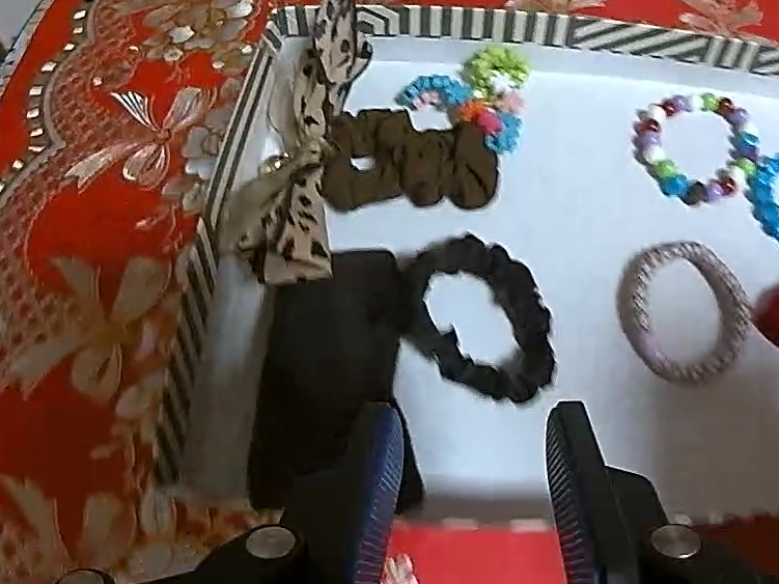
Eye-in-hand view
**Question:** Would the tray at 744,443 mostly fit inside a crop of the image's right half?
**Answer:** yes

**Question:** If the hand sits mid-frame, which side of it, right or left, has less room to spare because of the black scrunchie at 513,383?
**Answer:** right

